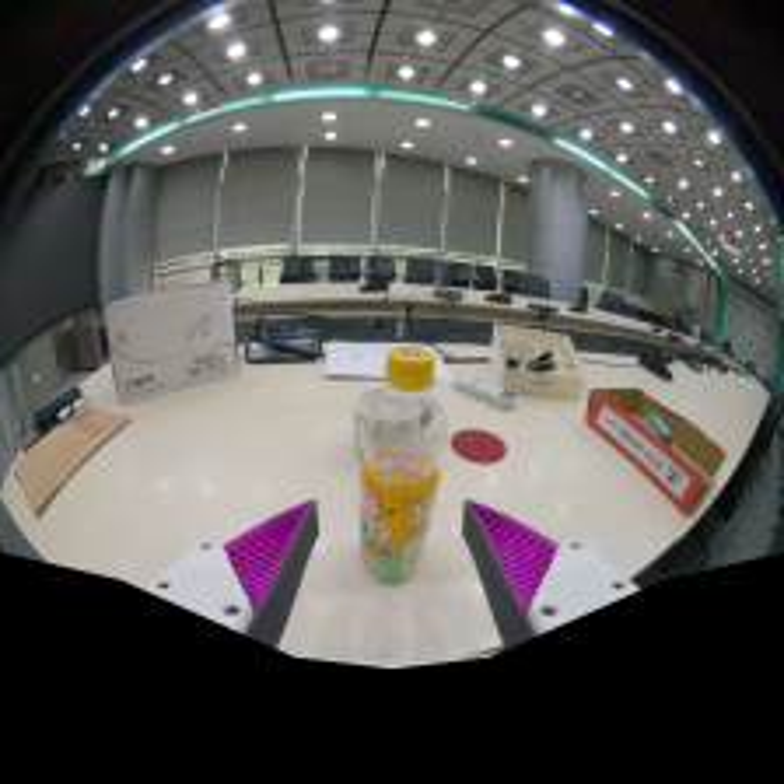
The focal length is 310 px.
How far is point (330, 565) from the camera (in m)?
0.263
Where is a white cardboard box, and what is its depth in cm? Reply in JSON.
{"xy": [173, 337], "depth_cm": 51.9}
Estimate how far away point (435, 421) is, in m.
0.192
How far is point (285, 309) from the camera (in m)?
1.750
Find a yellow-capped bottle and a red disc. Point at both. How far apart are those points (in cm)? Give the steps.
Yellow-capped bottle: pixel (404, 435), depth ≈ 18.5 cm
Red disc: pixel (470, 446), depth ≈ 46.5 cm
Offset in the image plane ≈ 13.0 cm
Depth offset = 46.5 - 18.5 = 28.0 cm
Straight-line distance = sqrt(offset in the image plane^2 + depth offset^2) = sqrt(13.0^2 + 28.0^2) = 30.9 cm
